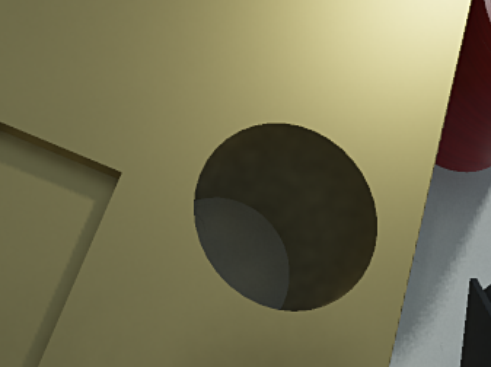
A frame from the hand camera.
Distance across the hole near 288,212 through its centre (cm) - 3.9 cm
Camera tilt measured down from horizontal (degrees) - 66°
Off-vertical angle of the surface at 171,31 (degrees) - 90°
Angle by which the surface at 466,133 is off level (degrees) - 88°
